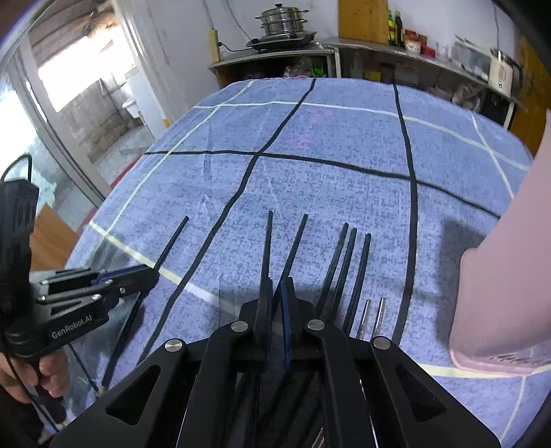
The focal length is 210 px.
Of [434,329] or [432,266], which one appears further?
[432,266]

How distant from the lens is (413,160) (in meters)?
0.182

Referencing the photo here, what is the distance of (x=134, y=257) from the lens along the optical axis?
18.6cm

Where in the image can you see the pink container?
[499,275]

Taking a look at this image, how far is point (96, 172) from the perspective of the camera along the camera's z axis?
0.710m

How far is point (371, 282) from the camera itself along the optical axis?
0.132m

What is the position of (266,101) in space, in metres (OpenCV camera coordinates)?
(-0.012, -0.228, 0.322)

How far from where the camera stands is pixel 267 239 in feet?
0.552

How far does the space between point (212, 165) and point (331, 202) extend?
147 mm

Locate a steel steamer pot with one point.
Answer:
(282, 20)

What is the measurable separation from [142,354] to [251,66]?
1.454 m

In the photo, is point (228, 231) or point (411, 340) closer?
point (411, 340)

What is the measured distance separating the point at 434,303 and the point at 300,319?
0.345 feet

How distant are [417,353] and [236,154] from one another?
0.261 meters

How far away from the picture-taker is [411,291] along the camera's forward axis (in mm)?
121

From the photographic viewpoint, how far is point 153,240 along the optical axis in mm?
193

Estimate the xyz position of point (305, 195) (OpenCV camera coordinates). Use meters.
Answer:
(0.028, -0.032, 0.185)

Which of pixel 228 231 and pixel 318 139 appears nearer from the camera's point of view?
pixel 228 231

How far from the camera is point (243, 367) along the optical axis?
0.066m
